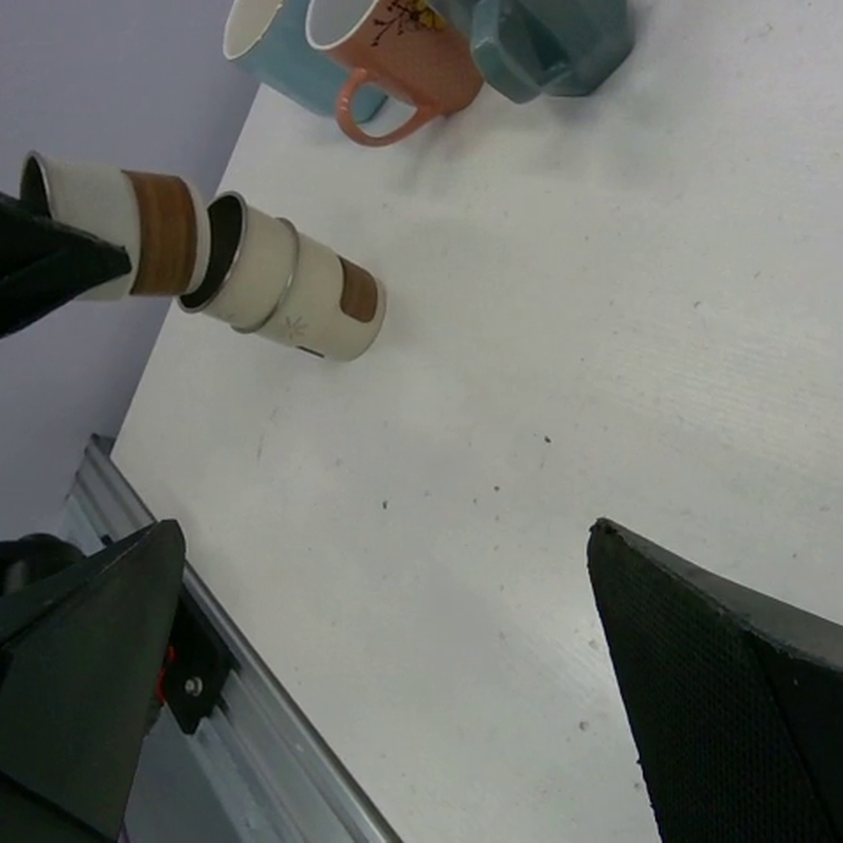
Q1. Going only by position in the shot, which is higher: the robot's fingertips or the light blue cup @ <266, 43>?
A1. The light blue cup @ <266, 43>.

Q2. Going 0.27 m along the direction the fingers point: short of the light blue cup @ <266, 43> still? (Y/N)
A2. Y.

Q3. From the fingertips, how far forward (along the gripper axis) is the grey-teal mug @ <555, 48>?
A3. 0.289 m.

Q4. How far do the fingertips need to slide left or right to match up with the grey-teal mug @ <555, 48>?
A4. Right 0.086 m.

